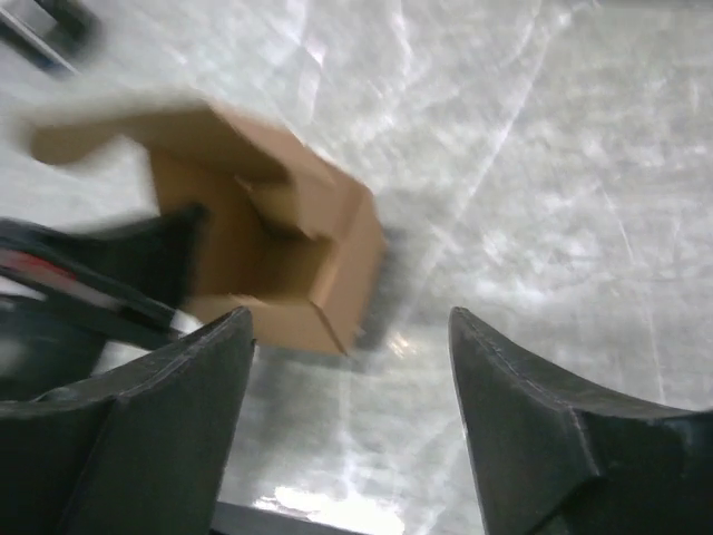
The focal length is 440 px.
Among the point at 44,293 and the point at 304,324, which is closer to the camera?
the point at 44,293

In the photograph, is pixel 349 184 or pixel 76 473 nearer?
pixel 76 473

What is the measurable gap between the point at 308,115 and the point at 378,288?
0.637 ft

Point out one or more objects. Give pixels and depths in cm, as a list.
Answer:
- box (279, 251): 36.3 cm

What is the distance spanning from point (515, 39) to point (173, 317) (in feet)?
1.213

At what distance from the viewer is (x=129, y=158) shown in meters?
0.469

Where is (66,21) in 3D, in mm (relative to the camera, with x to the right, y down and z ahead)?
(-350, -285, 508)

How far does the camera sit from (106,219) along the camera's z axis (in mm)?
446

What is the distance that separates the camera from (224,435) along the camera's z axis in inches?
4.82

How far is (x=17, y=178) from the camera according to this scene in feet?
1.659

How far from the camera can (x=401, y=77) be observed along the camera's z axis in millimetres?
412

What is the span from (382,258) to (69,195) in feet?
1.198

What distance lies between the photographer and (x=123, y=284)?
231 millimetres

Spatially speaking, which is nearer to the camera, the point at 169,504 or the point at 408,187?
the point at 169,504

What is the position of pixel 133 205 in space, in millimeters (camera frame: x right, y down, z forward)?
(-235, -61, 443)

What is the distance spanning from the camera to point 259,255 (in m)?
0.359

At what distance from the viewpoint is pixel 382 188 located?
14.76 inches
